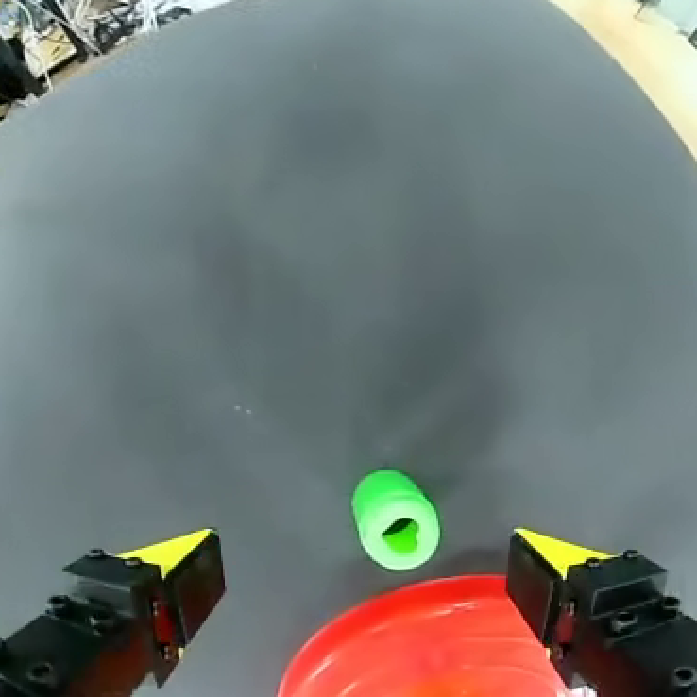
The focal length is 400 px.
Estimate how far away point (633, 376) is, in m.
0.17
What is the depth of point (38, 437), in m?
0.15
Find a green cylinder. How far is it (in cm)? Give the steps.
Location: (395, 518)
Opposite edges: (359, 537), (430, 502)
Apparent size = √((430 − 359)² + (537 − 502)²) = 79 px
True size ≈ 2.3 cm
Distance from the camera = focal length × true size / apparent size = 400 × 2.3 / 79 = 11.6 cm
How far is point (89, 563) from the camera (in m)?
0.06
